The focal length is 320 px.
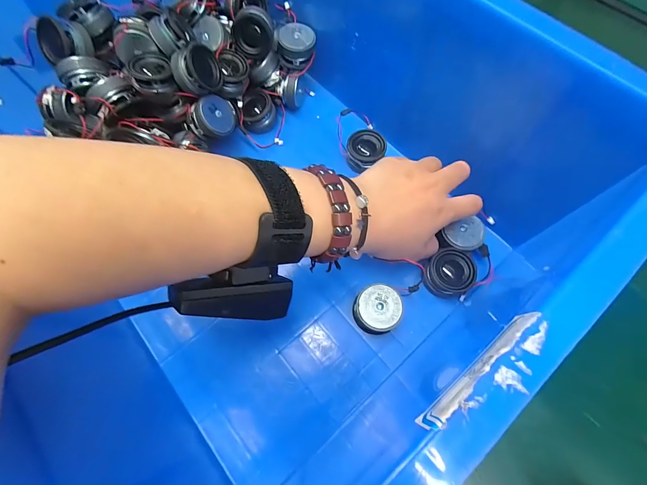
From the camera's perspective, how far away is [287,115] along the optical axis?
1.208 feet

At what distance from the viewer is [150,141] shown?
0.978 ft

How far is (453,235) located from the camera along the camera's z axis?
29.1 cm

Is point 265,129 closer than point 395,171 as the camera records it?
No

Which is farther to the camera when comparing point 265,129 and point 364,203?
point 265,129

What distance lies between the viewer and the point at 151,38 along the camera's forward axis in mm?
287

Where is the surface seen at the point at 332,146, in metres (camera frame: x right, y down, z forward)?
(0.010, -0.108, 0.362)

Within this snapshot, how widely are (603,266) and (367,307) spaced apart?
159 mm

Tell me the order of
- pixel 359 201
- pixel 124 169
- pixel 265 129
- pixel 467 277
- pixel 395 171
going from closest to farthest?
pixel 124 169
pixel 359 201
pixel 395 171
pixel 467 277
pixel 265 129

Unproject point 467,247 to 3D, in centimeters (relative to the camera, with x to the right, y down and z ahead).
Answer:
(12.8, 0.4, 28.6)

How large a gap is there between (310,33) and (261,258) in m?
0.281

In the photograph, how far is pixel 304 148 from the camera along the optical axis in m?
0.360

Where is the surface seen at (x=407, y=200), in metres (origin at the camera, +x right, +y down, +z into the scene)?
(0.061, -0.031, 0.235)

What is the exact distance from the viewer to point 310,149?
0.360 metres

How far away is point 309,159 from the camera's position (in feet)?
1.168

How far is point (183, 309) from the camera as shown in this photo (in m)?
0.176

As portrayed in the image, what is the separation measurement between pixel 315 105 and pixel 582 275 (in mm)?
320

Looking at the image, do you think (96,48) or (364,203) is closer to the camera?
(364,203)

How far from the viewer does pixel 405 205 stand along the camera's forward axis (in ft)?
0.767

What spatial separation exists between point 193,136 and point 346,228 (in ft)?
0.694

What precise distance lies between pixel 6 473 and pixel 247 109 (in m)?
0.330

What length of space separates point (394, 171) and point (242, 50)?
8.31 inches

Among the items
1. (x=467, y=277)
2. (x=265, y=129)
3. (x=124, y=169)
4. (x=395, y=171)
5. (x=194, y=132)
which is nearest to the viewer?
(x=124, y=169)
